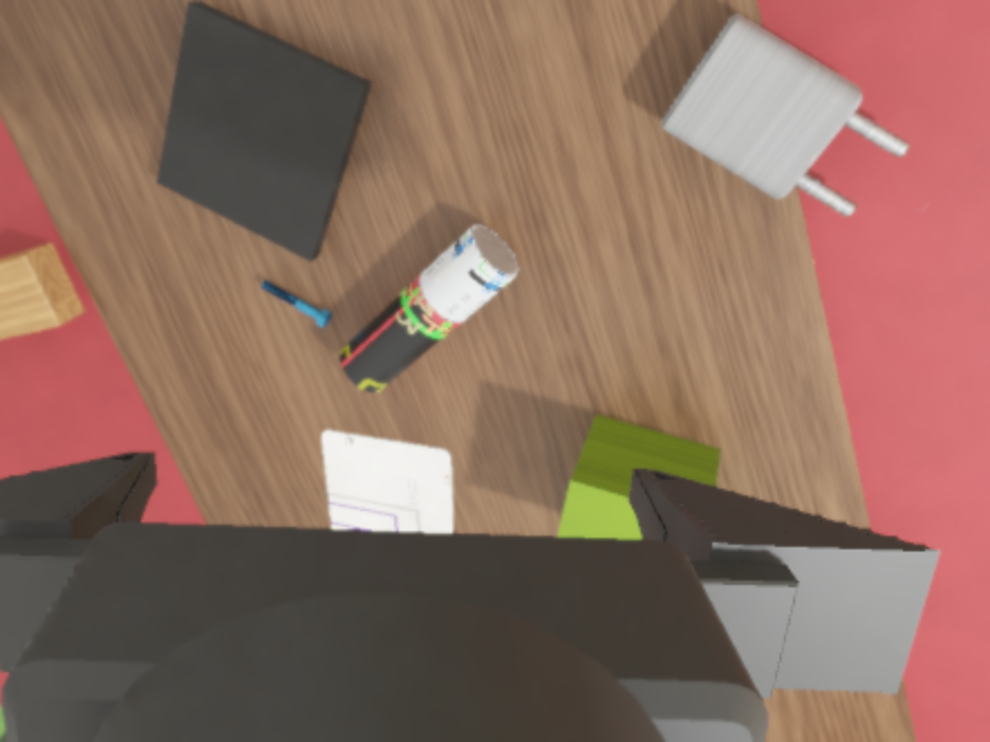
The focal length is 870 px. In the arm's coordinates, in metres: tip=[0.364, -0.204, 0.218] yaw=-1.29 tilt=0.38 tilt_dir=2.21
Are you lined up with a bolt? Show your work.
Bolt: pixel (299, 303)
Where the gripper would land: (537, 268)
Offset right in the picture ≈ -0.086 m
Offset up in the picture ≈ -0.027 m
Picture right, in the arm's axes = (cos(yaw), sin(yaw)) = (cos(-1.29), sin(-1.29)) = (0.277, -0.961)
Picture up, in the arm's axes = (-sin(yaw), cos(yaw)) = (0.961, 0.277)
Move = offset right × picture right + offset up × picture up = -0.086 × (0.277, -0.961) + (-0.027) × (0.961, 0.277) = (-0.050, 0.075) m
New position = tip + move = (0.364, -0.204) + (-0.050, 0.075) = (0.314, -0.129) m
Distance to move = √((-0.050)² + 0.075²) = 0.090 m
Lined up (within 0.02 m)? 0.090 ≥ 0.02, so no
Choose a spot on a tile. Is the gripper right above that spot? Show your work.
Tile: pixel (258, 128)
Where the gripper would land: (537, 268)
Offset right in the picture ≈ -0.099 m
Offset up in the picture ≈ 0.036 m
Picture right, in the arm's axes = (cos(yaw), sin(yaw)) = (cos(-1.29), sin(-1.29)) = (0.277, -0.961)
Picture up, in the arm's axes = (-sin(yaw), cos(yaw)) = (0.961, 0.277)
Move = offset right × picture right + offset up × picture up = -0.099 × (0.277, -0.961) + 0.036 × (0.961, 0.277) = (0.007, 0.105) m
New position = tip + move = (0.364, -0.204) + (0.007, 0.105) = (0.371, -0.099) m
Distance to move = √(0.007² + 0.105²) = 0.105 m
Lined up (within 0.02 m)? 0.105 ≥ 0.02, so no
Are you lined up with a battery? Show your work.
Battery: pixel (428, 308)
Where the gripper would land: (537, 268)
Offset right in the picture ≈ -0.030 m
Offset up in the picture ≈ -0.011 m
Picture right, in the arm's axes = (cos(yaw), sin(yaw)) = (cos(-1.29), sin(-1.29)) = (0.277, -0.961)
Picture up, in the arm's axes = (-sin(yaw), cos(yaw)) = (0.961, 0.277)
Move = offset right × picture right + offset up × picture up = -0.030 × (0.277, -0.961) + (-0.011) × (0.961, 0.277) = (-0.019, 0.026) m
New position = tip + move = (0.364, -0.204) + (-0.019, 0.026) = (0.345, -0.178) m
Distance to move = √((-0.019)² + 0.026²) = 0.032 m
Lined up (within 0.02 m)? 0.032 ≥ 0.02, so no
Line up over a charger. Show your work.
Charger: pixel (771, 113)
Where the gripper would land: (537, 268)
Offset right in the picture ≈ 0.059 m
Offset up in the picture ≈ 0.060 m
Picture right, in the arm's axes = (cos(yaw), sin(yaw)) = (cos(-1.29), sin(-1.29)) = (0.277, -0.961)
Picture up, in the arm's axes = (-sin(yaw), cos(yaw)) = (0.961, 0.277)
Move = offset right × picture right + offset up × picture up = 0.059 × (0.277, -0.961) + 0.060 × (0.961, 0.277) = (0.074, -0.040) m
New position = tip + move = (0.364, -0.204) + (0.074, -0.040) = (0.438, -0.244) m
Distance to move = √(0.074² + (-0.040)²) = 0.084 m
Lined up to begin with (within 0.02 m)? 0.084 ≥ 0.02, so no
